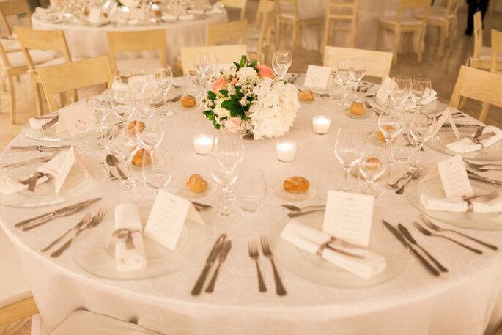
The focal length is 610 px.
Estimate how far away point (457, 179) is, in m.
1.535
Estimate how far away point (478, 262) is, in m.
1.337
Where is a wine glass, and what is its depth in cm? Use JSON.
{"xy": [349, 150], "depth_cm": 155.3}
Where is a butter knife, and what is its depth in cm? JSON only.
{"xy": [208, 264], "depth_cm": 132.9}
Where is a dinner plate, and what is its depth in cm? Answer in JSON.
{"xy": [154, 252], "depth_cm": 136.1}
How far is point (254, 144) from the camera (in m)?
1.877
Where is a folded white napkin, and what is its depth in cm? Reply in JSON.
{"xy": [331, 256], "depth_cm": 130.9}
